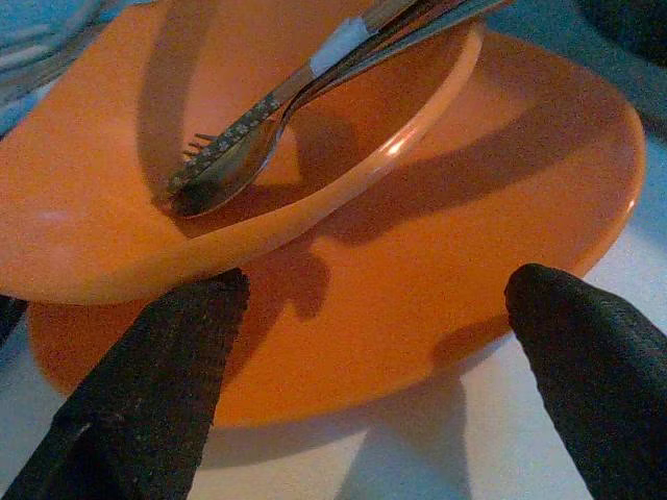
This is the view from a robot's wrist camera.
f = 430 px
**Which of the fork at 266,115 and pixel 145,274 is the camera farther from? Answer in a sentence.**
Between the fork at 266,115 and pixel 145,274, the object deeper in the scene is the fork at 266,115.

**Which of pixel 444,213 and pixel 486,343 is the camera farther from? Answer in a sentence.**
Between pixel 444,213 and pixel 486,343, the object deeper in the scene is pixel 444,213.

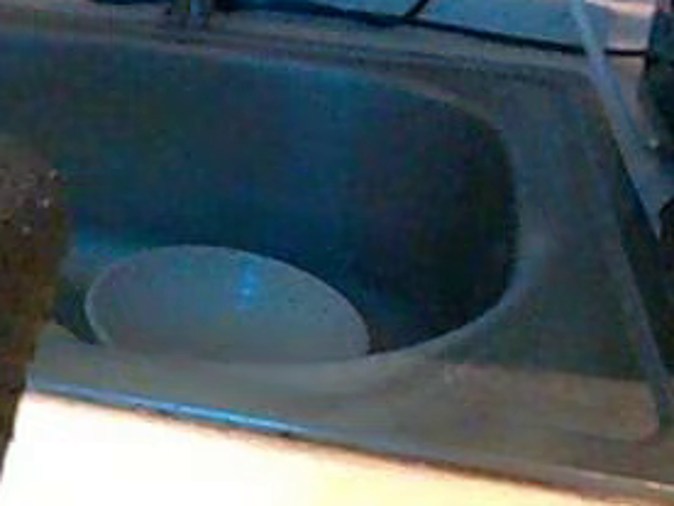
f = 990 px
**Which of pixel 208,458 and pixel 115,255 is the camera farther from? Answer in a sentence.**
Between pixel 208,458 and pixel 115,255, the object deeper in the scene is pixel 115,255.

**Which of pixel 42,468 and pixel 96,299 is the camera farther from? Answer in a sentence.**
Between pixel 42,468 and pixel 96,299, the object deeper in the scene is pixel 96,299.

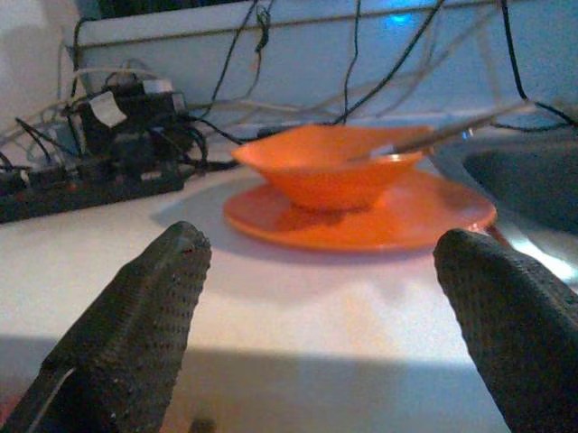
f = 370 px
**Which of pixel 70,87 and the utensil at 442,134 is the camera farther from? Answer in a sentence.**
Between pixel 70,87 and the utensil at 442,134, the object deeper in the scene is pixel 70,87.

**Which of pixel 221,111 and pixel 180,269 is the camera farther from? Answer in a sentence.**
Between pixel 221,111 and pixel 180,269, the object deeper in the scene is pixel 221,111.

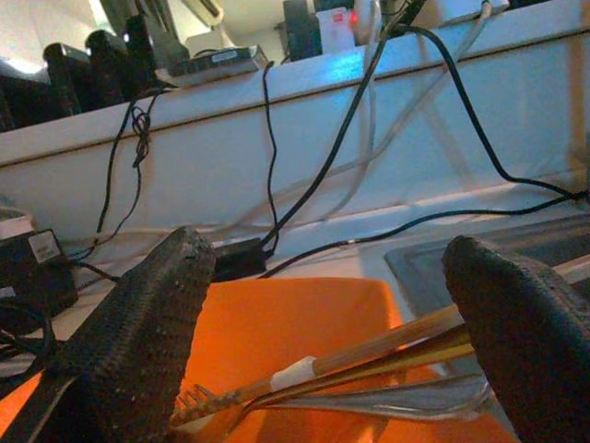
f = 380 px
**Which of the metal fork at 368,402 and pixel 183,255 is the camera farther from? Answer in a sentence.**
Between the metal fork at 368,402 and pixel 183,255, the object deeper in the scene is the metal fork at 368,402.

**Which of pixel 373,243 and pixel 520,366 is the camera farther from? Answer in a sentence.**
Between pixel 373,243 and pixel 520,366, the object deeper in the scene is pixel 373,243.

